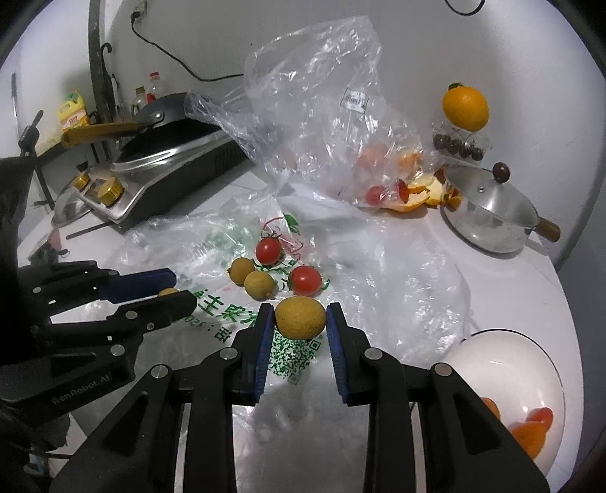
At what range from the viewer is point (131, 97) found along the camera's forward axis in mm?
627

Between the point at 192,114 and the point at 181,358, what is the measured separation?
42.3 centimetres

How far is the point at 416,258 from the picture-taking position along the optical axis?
0.165 metres

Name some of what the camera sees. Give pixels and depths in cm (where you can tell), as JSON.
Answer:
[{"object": "lidded steel pot", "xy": [492, 216], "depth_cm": 20.5}, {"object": "white bowl", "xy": [503, 352]}, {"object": "crumpled clear bag", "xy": [321, 125]}, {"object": "pan", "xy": [165, 109], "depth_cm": 36.7}, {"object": "orange", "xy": [465, 108], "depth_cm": 27.6}]

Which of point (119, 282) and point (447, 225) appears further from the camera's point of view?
point (447, 225)

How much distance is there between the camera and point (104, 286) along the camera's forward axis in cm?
10.9

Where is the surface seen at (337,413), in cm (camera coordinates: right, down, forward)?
(2.6, 11.4, 13.0)

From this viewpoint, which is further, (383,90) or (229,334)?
(383,90)

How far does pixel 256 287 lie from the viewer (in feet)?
0.654

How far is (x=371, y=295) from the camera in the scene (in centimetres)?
18.5

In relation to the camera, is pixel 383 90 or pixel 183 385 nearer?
pixel 183 385

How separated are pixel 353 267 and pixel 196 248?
0.174 meters

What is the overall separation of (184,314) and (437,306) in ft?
0.550

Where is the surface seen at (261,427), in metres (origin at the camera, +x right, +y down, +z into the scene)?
(-0.026, 0.124, 0.124)

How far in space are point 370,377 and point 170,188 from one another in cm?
33.8

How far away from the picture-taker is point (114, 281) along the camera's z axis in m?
0.115

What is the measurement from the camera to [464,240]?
0.858ft

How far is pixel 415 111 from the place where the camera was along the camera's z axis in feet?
1.359
